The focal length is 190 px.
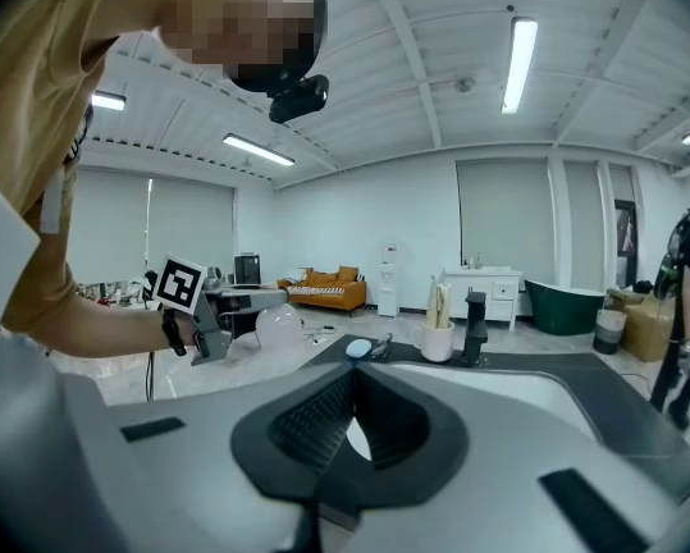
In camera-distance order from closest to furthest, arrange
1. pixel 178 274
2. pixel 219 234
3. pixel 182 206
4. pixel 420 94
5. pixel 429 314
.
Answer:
pixel 178 274 → pixel 429 314 → pixel 420 94 → pixel 182 206 → pixel 219 234

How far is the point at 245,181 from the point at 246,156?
2.886ft

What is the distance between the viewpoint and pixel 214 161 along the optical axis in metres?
2.992

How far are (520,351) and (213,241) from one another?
519.0cm

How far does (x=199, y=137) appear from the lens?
6.946 feet

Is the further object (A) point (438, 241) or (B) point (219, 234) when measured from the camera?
(B) point (219, 234)

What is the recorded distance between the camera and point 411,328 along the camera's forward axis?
98.49 inches

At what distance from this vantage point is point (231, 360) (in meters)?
1.786

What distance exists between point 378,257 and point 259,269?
2.448m

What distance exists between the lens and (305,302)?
137.39 inches

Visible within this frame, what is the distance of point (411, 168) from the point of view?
2.824 meters

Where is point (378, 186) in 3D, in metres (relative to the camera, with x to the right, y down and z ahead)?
(0.581, -1.583, 3.147)

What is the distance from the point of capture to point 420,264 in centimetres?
297.0

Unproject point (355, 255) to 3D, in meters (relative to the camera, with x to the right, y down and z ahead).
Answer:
(0.188, -0.390, 3.532)

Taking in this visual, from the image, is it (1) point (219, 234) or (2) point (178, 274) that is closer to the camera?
(2) point (178, 274)

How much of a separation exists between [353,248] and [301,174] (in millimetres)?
2076

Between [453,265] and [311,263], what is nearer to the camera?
[453,265]

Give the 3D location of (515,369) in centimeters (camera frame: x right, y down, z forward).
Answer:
(41.4, 23.2, 35.3)

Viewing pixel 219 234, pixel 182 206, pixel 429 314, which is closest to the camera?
pixel 429 314

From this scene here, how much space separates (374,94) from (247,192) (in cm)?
338.0

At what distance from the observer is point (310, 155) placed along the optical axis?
109.22 inches

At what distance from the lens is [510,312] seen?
6.508ft

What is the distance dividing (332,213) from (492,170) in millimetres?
2900
